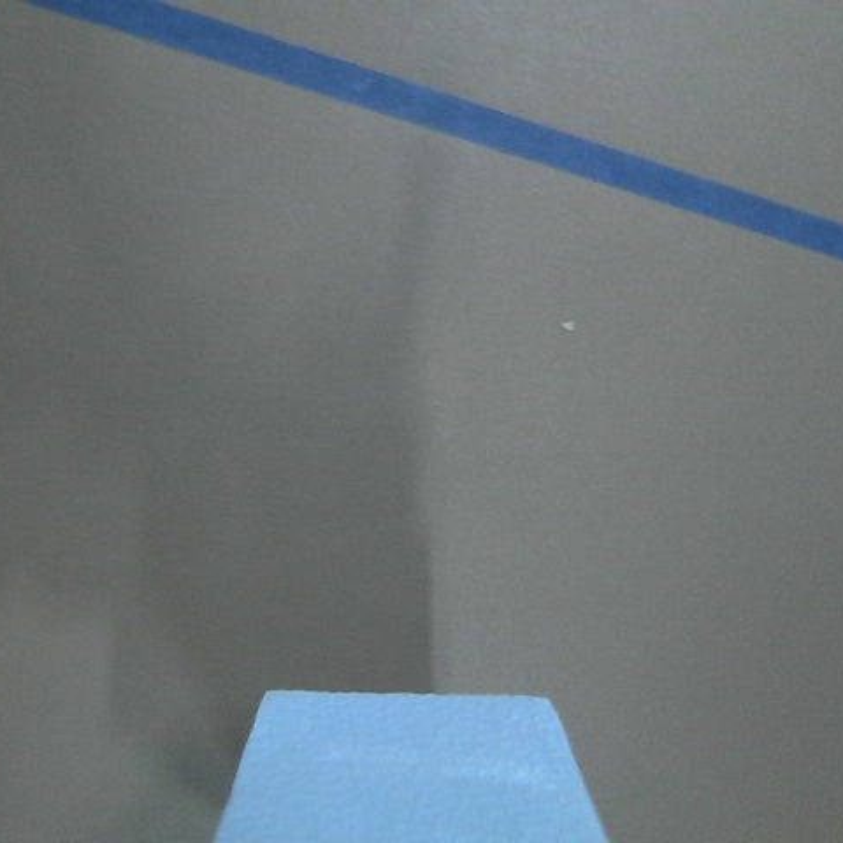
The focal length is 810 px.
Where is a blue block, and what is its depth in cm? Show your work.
Pixel: (352, 768)
Opposite edges: (241, 767), (576, 767)
Size in pixels = 576 − 241 = 335 px
True size ≈ 5.5 cm
Depth = focal length × true size ÷ size in pixels = 810 × 5.5 ÷ 335 = 13.3 cm
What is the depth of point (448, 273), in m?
0.20
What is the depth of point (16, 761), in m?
0.18
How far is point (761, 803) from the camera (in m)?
0.21
